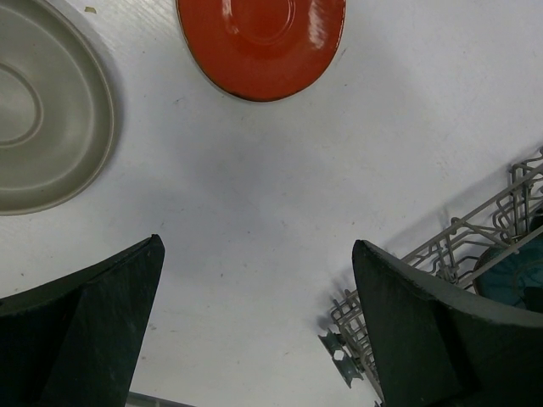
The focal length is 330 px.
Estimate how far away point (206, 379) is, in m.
0.371
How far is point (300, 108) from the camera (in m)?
0.274
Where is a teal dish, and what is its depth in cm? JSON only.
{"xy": [517, 275], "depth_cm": 37.1}
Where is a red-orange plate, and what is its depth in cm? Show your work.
Position in the image: (263, 42)
Opposite edges: (190, 50), (336, 50)
Span in the image = 336 - 190 = 146 px
Physical span ≈ 10.6 cm
Distance = focal length * physical span / span in the image = 330 * 10.6 / 146 = 24.0 cm
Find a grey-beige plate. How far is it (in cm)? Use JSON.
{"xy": [42, 110], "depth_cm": 21.4}
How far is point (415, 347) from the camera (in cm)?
8.6
